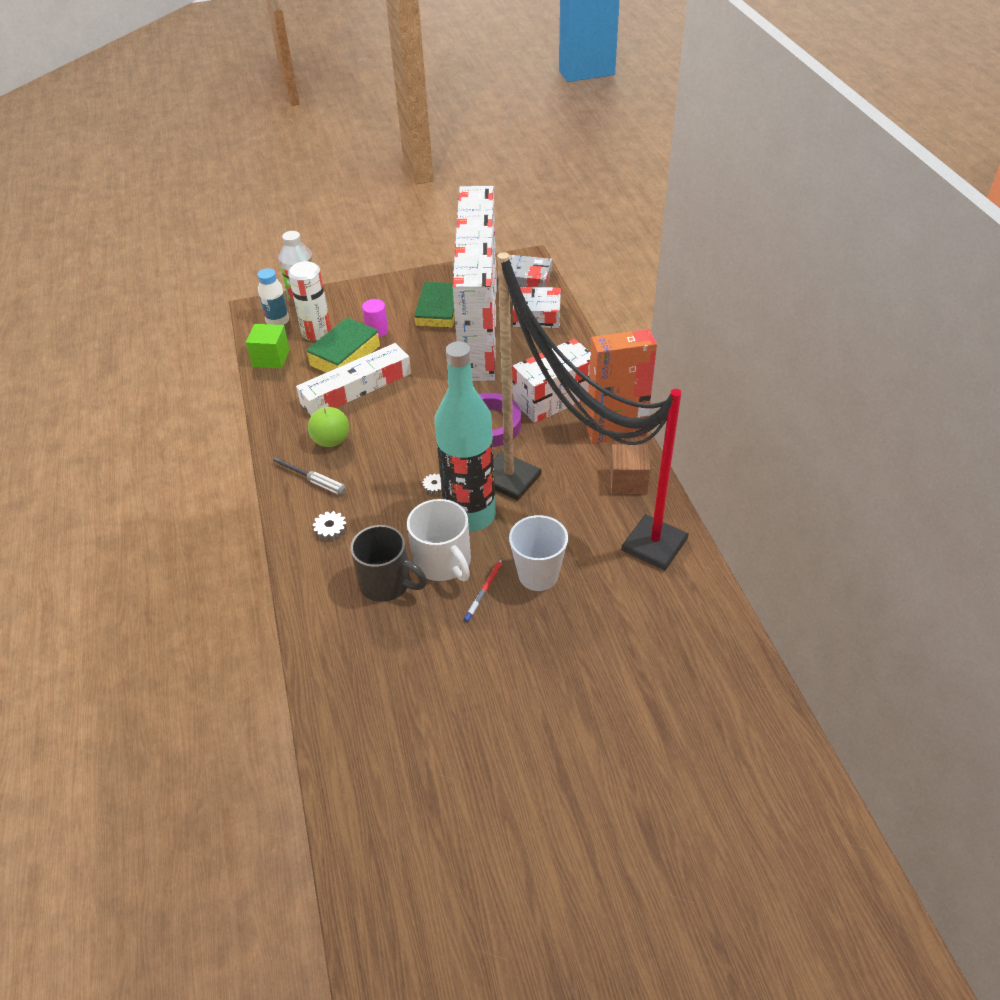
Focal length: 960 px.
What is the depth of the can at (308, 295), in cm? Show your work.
Real span ≈ 13.8 cm
Endpoints: (302, 262), (317, 340)
Span in pixels = √((317 − 302)² + (340 − 262)²) = 79 px
Distance from the camera = focal length × real span ÷ span in pixels = 960 × 13.8 ÷ 79 = 167.7 cm
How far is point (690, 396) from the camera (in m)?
2.00
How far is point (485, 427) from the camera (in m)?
1.25
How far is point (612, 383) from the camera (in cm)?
141.3
